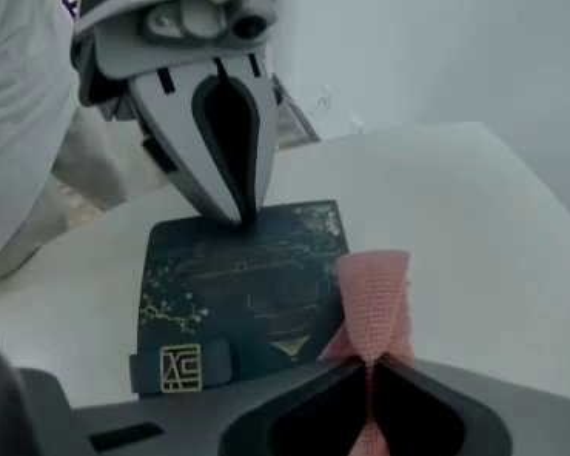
- depth at the pink cloth seen at (376,290): 10.2 cm.
- the surface at (373,111) depth (from camera): 69.1 cm.
- proximity winner the surface at (368,71) vs the surface at (502,170): The surface at (502,170).
- camera-to-surface at (228,230) distance: 17.2 cm.
- line length the surface at (328,298) to the surface at (336,156): 14.8 cm.
- the surface at (328,298) depth (from camera): 13.6 cm.
